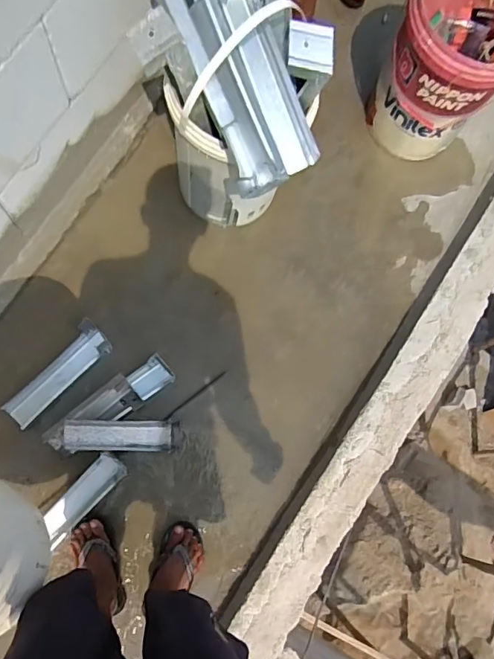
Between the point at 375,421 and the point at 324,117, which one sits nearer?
the point at 375,421

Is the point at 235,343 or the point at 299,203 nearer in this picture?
the point at 235,343

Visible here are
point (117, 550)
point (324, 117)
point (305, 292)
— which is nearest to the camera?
point (117, 550)

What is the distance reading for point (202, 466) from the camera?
1192 millimetres

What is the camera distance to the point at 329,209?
146.7 centimetres

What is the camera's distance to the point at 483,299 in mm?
1342

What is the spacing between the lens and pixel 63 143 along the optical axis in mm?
1135

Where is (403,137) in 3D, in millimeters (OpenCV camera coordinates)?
(427, -509, 1413)

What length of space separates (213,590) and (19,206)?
1.017 meters

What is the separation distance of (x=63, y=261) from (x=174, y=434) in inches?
21.06

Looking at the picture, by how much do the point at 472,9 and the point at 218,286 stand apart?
35.80 inches

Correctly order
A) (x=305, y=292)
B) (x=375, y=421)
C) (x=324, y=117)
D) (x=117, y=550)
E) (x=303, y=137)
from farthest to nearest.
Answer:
(x=324, y=117), (x=305, y=292), (x=375, y=421), (x=117, y=550), (x=303, y=137)

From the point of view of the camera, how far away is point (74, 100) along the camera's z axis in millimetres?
1096

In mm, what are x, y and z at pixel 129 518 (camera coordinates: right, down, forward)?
(-296, 480, 1133)

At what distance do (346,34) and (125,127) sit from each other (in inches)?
29.27

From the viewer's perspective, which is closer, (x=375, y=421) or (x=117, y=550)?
(x=117, y=550)

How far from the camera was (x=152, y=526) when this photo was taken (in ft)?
3.731

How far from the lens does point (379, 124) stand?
1460mm

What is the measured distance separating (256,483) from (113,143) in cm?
95.7

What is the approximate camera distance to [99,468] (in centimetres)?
112.8

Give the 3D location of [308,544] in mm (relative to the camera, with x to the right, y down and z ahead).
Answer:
(153, 537, 1117)

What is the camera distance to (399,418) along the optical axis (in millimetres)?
1245

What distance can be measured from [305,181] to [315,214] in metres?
0.096
